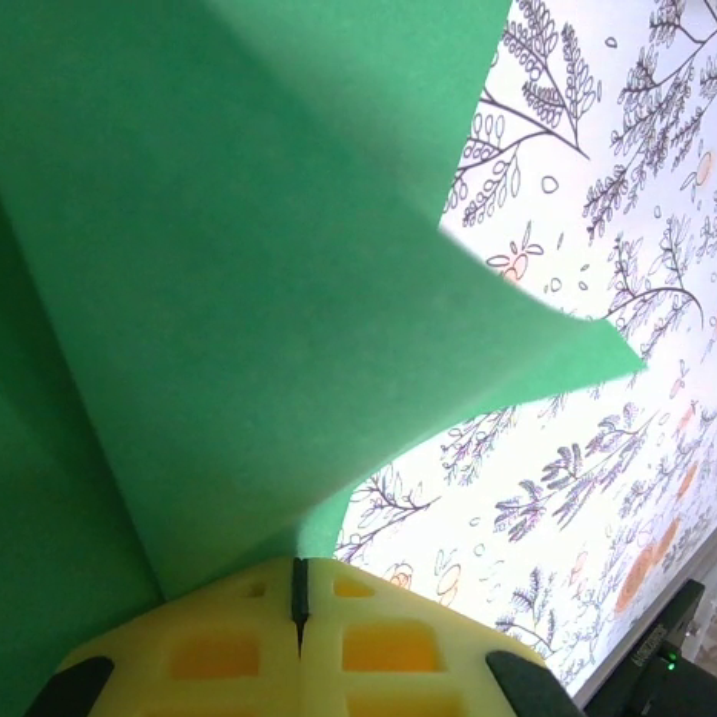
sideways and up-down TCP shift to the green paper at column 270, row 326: left 0 centimetres; up 4 centimetres
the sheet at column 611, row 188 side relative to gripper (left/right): right
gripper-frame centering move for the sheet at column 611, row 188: right 7 centimetres; up 5 centimetres
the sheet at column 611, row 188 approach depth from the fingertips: 6 centimetres
